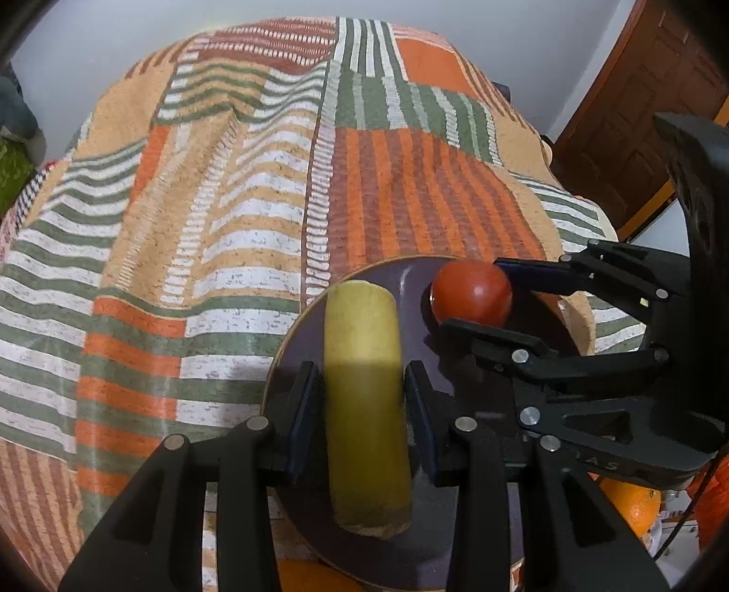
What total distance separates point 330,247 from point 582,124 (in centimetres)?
214.3

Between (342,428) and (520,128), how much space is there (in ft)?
1.468

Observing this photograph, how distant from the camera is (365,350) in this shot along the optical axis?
11.7 centimetres

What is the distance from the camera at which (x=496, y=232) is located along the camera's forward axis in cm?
20.6

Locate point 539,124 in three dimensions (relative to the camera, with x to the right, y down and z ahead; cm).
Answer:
(123.8, -121.8, 148.7)

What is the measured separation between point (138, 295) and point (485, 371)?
0.211 meters

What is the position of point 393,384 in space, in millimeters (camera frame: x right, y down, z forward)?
(12, 36, 114)

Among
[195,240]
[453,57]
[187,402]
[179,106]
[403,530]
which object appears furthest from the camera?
[453,57]

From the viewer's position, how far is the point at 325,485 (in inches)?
4.28

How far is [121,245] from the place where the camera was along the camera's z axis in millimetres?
134

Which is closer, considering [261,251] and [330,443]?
[330,443]

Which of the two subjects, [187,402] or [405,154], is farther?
[405,154]

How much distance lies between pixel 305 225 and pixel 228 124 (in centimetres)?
14.0

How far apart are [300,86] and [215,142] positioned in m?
0.112

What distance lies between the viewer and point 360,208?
0.633 ft

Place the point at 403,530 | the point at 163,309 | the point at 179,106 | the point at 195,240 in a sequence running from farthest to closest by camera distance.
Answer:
the point at 179,106
the point at 195,240
the point at 163,309
the point at 403,530

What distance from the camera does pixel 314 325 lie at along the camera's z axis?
14.2 centimetres

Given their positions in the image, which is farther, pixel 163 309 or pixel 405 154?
pixel 405 154

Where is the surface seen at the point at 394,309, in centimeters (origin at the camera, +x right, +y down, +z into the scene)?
(1.4, 0.6, 13.4)

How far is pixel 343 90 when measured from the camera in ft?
0.818

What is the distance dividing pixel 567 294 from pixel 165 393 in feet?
0.750

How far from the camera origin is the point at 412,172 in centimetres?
22.0

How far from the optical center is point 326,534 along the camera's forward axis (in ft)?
0.312
